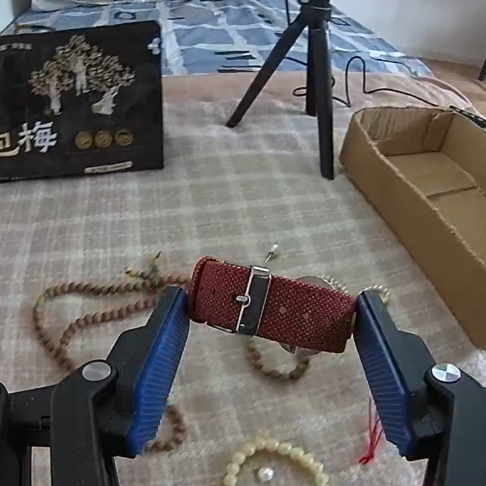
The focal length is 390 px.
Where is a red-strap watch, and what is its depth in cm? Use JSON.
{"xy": [240, 300], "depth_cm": 10.8}
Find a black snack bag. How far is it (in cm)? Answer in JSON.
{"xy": [69, 102], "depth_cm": 31.0}
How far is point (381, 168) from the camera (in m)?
0.328
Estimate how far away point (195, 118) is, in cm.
45.6
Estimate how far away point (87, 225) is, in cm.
30.4
